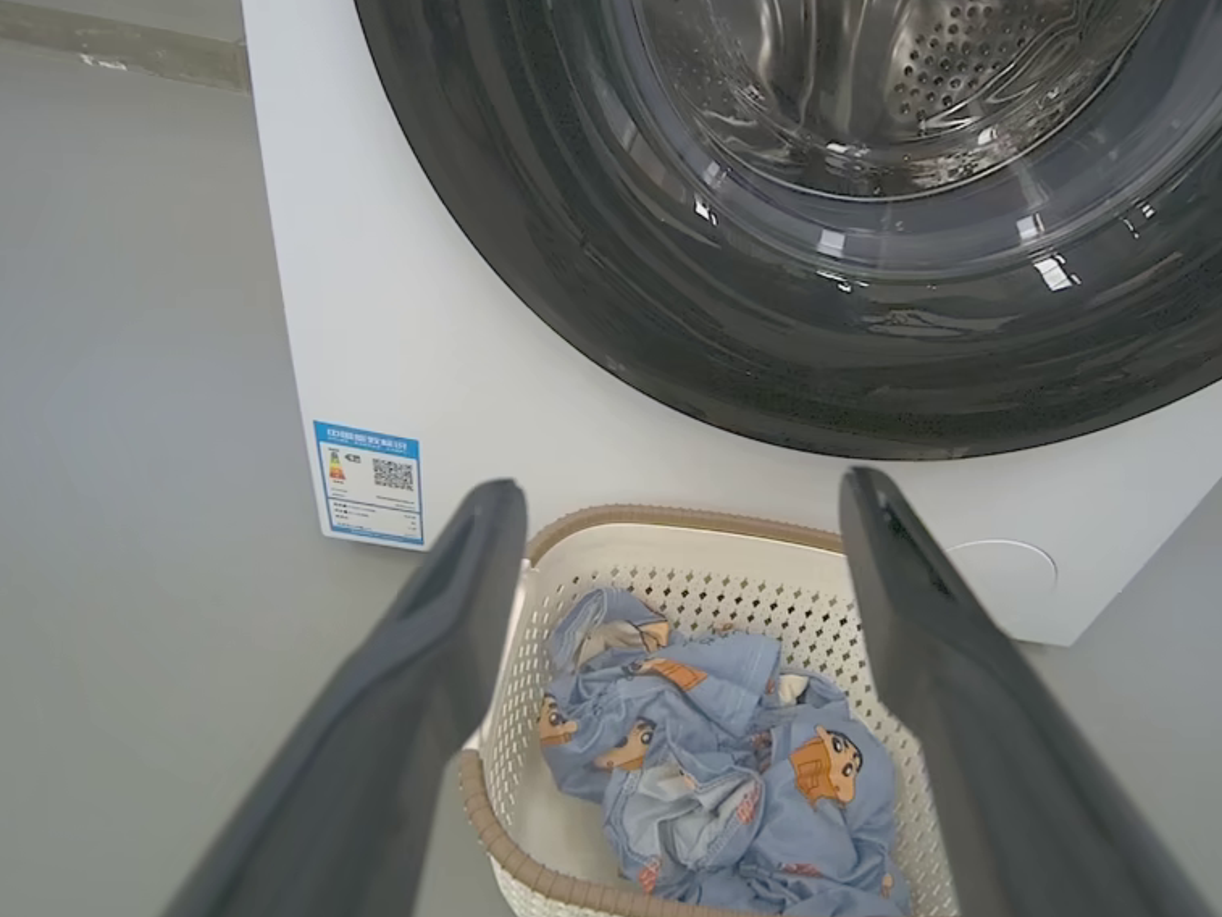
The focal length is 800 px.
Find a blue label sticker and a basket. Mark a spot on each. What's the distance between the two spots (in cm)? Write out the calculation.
Blue label sticker: at (365, 459), depth ≈ 49.7 cm
Basket: at (732, 572), depth ≈ 50.4 cm
Offset across the image ≈ 24.0 cm
Depth offset = 50.4 − 49.7 = 0.7 cm
Straight-line distance = √(offset across the image² + depth offset²) = √(24.0² + 0.7²) = 24.0 cm
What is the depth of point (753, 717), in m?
0.46
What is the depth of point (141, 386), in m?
0.64
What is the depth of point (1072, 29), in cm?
37.7
